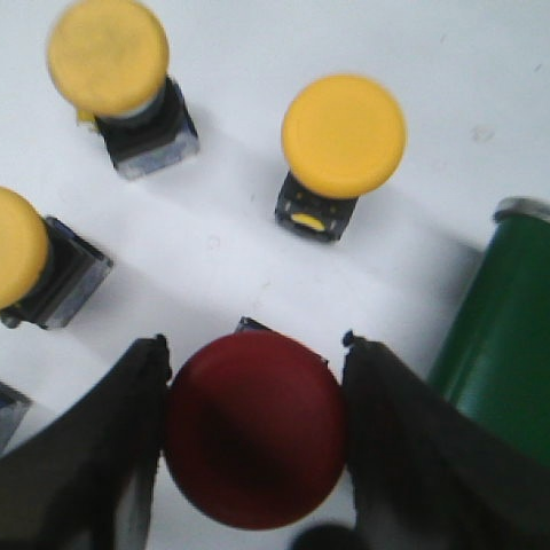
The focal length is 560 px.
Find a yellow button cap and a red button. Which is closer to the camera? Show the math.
Yellow button cap: at (108, 46), depth ≈ 17.6 cm
Red button: at (254, 429), depth ≈ 11.1 cm
Depths: 11.1 < 17.6
Closer: red button
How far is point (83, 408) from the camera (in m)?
0.091
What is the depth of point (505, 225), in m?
0.180
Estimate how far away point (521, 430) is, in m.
0.165
